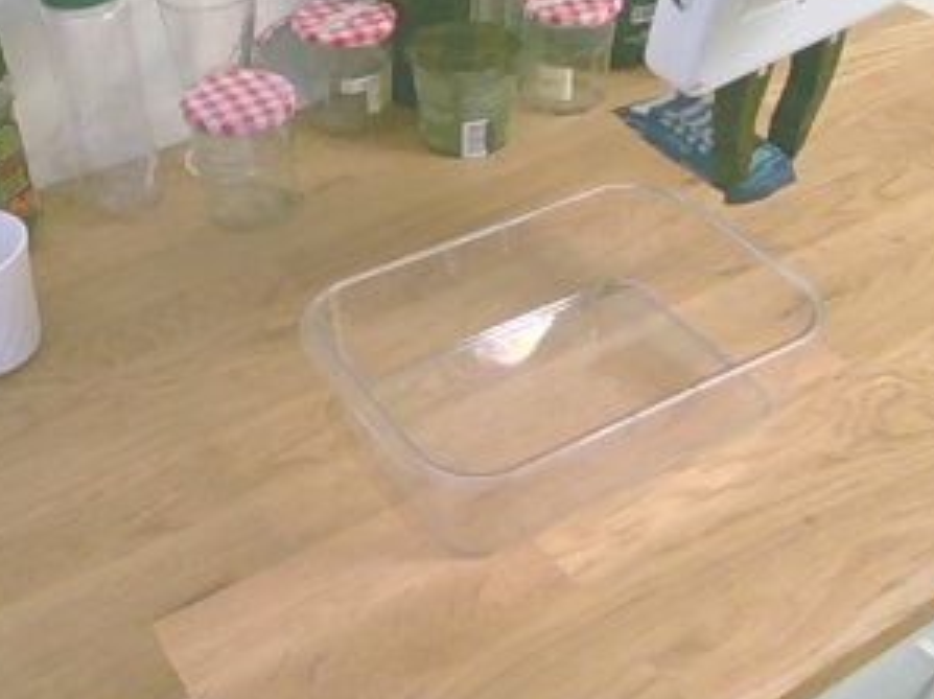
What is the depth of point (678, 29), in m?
0.628
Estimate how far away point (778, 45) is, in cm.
66.2
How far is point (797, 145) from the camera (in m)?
0.747
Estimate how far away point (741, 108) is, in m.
0.699
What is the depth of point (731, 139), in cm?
72.1
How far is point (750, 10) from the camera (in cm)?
63.3
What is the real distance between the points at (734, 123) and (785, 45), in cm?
6.0
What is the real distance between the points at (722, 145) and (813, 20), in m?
0.093
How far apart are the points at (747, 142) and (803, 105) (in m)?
0.048
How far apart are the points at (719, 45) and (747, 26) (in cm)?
2.0
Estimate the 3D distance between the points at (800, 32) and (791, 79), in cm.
6.6
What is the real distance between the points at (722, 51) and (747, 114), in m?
0.074
